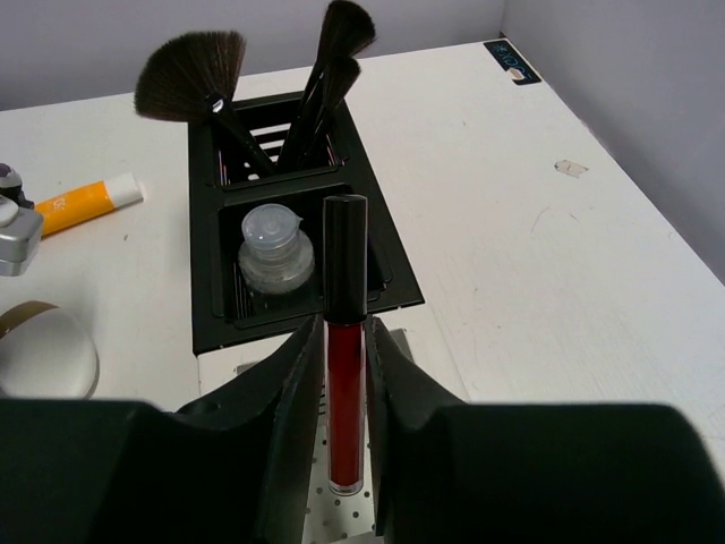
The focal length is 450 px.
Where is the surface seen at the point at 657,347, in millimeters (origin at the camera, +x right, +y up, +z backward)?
(222, -52, -331)

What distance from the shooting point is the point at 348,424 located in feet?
0.466

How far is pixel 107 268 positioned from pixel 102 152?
17.2 cm

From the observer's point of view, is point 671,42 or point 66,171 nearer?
point 671,42

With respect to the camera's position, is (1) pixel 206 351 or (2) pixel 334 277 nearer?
(2) pixel 334 277

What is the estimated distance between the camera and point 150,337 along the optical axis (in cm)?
34.4

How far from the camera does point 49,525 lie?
0.099 ft

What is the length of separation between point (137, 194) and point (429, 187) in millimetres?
283

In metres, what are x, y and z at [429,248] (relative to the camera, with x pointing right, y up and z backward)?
(0.059, 0.026, -0.390)

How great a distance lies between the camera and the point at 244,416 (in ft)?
0.230

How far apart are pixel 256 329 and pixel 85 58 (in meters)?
0.546

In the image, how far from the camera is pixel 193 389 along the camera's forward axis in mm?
318

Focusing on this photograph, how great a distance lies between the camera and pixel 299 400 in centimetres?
8.5

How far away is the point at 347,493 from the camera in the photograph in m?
0.150

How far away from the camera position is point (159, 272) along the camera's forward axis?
1.250 ft

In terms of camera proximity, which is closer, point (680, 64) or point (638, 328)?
point (638, 328)

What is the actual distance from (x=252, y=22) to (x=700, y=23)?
47.9cm

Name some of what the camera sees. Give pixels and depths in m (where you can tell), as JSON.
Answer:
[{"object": "slim upright stick", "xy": [346, 273], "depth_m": 0.130}, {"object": "tiny clear bottle", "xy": [274, 253]}, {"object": "white table", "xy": [510, 227], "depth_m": 0.404}, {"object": "black slotted organizer box", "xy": [206, 273], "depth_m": 0.216}, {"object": "small orange tube", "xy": [85, 204], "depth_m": 0.409}, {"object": "black long-handled brushes", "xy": [190, 74], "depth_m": 0.275}]
